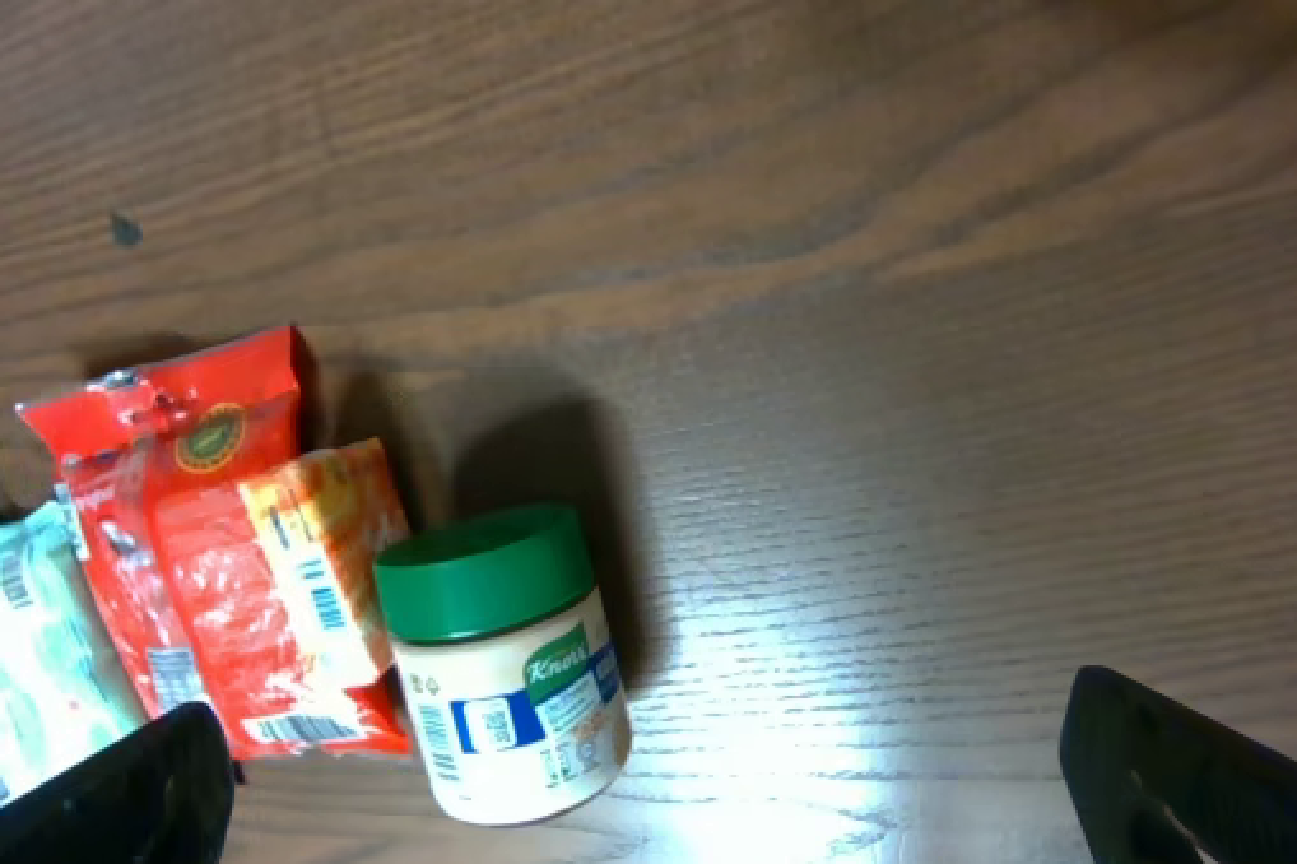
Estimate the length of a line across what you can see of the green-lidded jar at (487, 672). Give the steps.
Actual size ≈ 6.2 cm
Edges: (407, 694), (609, 641)
Size in the image = √((609 - 407)² + (694 - 641)²) = 209 px
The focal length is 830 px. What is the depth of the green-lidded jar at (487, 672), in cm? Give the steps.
Distance = focal length · actual size / size in the image = 830 · 6.2 / 209 = 24.6 cm
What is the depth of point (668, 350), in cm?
26.6
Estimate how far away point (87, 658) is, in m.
0.337
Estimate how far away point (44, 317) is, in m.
0.332
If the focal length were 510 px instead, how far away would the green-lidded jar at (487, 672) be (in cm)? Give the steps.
Distance = focal length · actual size / size in the image = 510 · 6.2 / 209 = 15.1 cm
